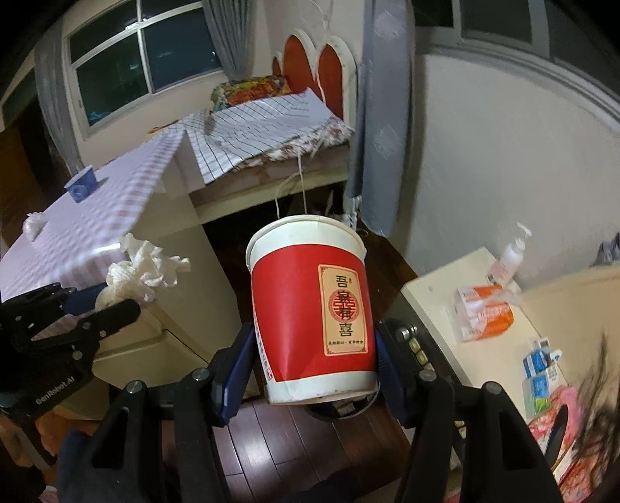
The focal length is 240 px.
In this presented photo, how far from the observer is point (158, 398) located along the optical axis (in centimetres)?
6.1

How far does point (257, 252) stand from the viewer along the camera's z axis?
111 millimetres

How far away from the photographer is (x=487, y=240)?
53.6 cm

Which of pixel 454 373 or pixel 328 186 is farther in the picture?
pixel 328 186

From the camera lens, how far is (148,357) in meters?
0.34

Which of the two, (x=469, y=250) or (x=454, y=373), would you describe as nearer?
(x=454, y=373)

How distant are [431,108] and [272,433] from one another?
1162 mm

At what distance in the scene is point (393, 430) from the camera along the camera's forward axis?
0.62 m

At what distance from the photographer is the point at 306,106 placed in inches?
43.77

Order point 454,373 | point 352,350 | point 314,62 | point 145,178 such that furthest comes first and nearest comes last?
point 314,62 > point 454,373 > point 145,178 > point 352,350

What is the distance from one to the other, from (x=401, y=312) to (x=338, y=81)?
98.9 centimetres

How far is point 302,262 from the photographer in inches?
3.91

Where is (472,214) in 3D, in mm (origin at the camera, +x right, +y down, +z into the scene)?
(464, -150, 565)

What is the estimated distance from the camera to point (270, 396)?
0.08 metres

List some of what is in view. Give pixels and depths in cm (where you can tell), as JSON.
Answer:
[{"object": "small crumpled white scrap", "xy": [33, 226]}, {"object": "blue cup", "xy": [81, 188]}, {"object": "red paper cup", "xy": [310, 310], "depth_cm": 9.1}, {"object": "dark wood floor", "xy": [271, 445], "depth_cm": 62.1}]

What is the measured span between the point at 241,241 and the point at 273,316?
1250 mm

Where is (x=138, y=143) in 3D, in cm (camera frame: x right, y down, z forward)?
(-173.7, -122.8, 165.3)

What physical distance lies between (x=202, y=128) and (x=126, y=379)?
1.33 metres
